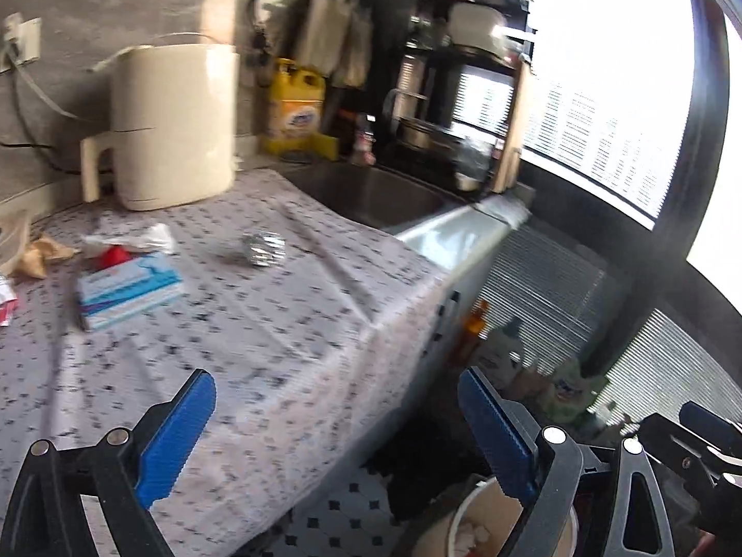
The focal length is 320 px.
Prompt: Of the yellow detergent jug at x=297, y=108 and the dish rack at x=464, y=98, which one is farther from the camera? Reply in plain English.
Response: The dish rack lies farther out.

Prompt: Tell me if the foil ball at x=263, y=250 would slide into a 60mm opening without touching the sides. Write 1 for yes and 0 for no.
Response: 1

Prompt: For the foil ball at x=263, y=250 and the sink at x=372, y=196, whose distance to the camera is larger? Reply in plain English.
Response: The sink is farther.

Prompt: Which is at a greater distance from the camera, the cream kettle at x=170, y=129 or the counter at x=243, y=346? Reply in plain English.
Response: The cream kettle is more distant.

